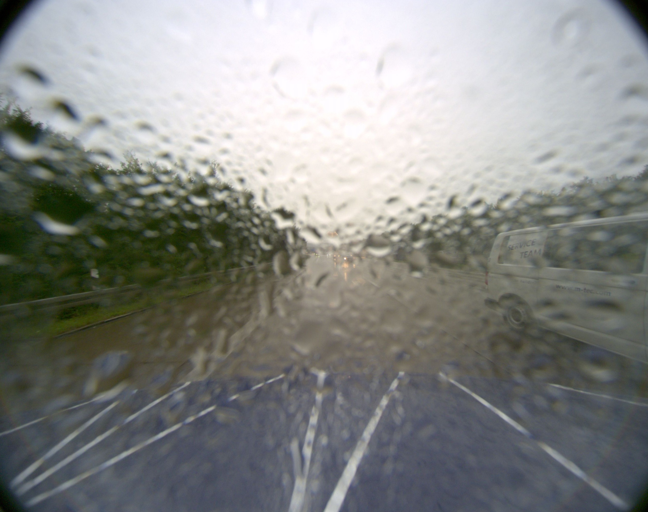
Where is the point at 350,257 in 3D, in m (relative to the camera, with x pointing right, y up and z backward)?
(4.28, 0.26, -39.03)

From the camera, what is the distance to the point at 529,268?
12.2 ft

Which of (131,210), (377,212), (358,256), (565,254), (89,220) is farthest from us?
(358,256)

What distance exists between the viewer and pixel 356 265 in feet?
97.2

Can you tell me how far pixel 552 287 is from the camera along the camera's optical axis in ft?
10.9

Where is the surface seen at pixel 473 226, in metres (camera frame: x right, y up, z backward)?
(37.63, 8.05, -57.92)

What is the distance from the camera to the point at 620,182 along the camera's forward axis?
30143 mm

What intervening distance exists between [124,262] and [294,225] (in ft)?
157

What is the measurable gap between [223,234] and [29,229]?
1581 cm

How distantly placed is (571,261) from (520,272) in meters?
0.84

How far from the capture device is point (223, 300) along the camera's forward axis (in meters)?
8.62

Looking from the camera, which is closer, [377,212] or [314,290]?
[314,290]

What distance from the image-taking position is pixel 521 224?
41369 mm

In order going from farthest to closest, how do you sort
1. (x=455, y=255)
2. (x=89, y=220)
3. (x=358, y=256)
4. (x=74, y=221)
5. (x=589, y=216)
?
(x=358, y=256) → (x=589, y=216) → (x=89, y=220) → (x=74, y=221) → (x=455, y=255)

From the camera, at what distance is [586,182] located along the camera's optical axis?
34.2 m

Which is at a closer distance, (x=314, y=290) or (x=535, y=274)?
(x=535, y=274)

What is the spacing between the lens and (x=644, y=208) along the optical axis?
27097 mm

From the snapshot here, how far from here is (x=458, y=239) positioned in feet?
205

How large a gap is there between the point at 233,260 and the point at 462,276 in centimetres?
2204

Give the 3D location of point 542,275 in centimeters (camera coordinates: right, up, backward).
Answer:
(340, -27, -356)

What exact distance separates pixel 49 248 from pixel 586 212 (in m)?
56.3

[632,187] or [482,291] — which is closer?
[482,291]

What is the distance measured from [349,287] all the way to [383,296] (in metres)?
2.80
